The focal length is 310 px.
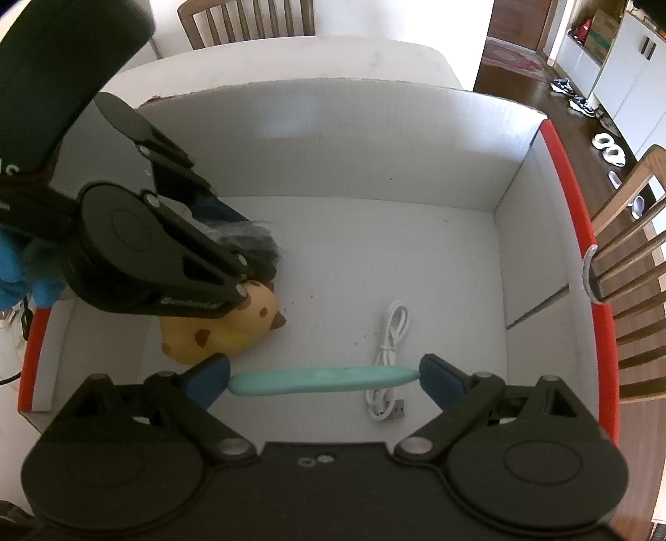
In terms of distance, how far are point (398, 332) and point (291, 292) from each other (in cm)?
7.5

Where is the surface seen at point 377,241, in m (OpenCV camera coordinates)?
(0.032, -0.028, 0.204)

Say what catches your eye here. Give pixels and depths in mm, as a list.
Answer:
- teal stick (320, 380): 104 mm

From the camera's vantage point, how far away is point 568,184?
11.4 cm

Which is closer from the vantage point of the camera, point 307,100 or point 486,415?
point 486,415

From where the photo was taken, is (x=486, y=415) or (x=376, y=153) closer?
(x=486, y=415)

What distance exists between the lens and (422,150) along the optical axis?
0.171 metres

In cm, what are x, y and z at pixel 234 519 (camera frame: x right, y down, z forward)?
(-1.6, 3.8, 3.3)

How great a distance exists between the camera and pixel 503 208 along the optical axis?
19.1 centimetres

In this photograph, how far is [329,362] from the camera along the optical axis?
7.04 inches

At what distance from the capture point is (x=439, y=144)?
16.4 cm

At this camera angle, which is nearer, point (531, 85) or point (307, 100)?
point (307, 100)

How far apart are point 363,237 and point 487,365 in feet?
0.410

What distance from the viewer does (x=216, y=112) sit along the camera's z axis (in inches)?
6.15

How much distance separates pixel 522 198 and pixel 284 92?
16.8cm

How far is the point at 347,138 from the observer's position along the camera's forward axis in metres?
0.171

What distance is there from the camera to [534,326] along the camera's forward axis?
0.146 meters

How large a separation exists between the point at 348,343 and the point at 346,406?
0.134 ft
